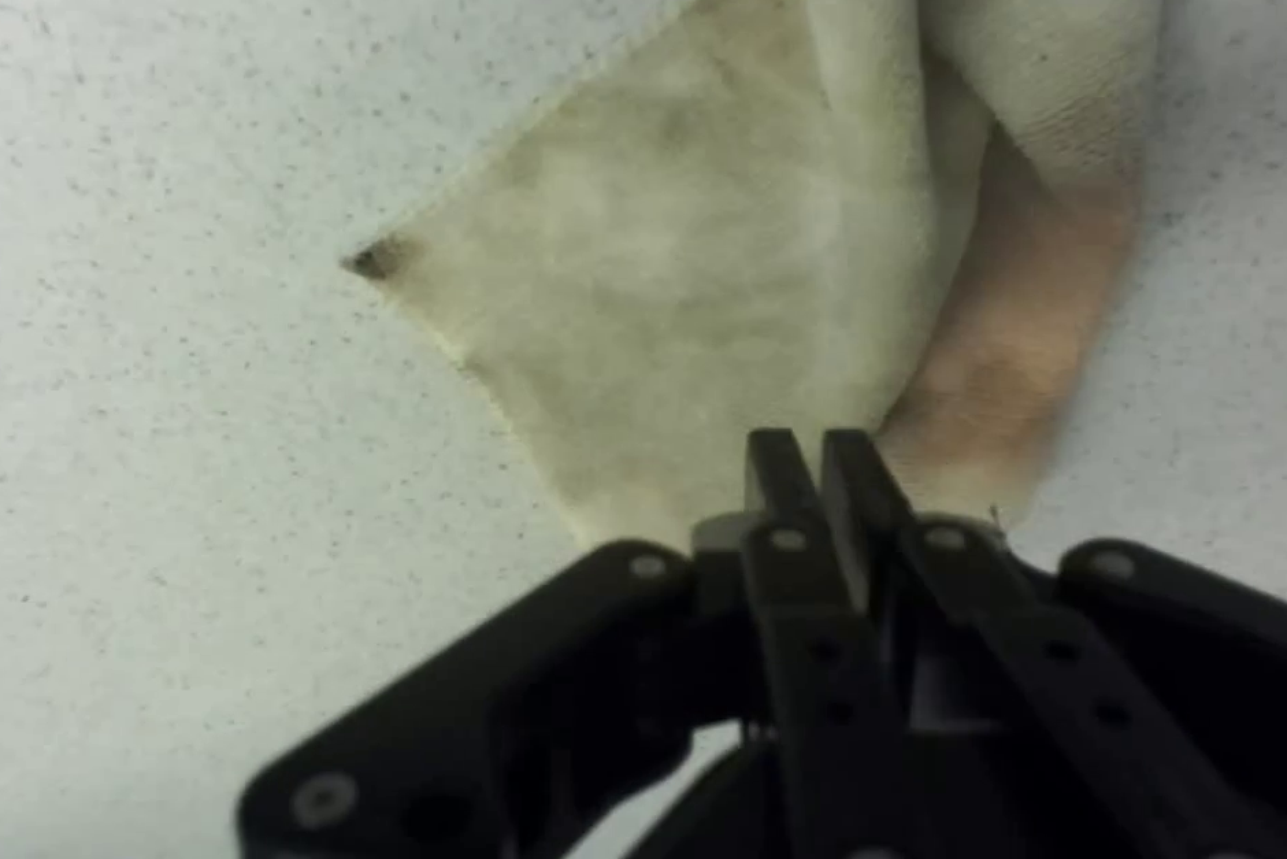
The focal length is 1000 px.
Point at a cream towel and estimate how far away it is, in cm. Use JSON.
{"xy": [631, 271], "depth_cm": 25.9}
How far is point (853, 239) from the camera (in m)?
0.25
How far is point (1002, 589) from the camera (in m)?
0.12
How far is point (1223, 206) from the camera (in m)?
0.24
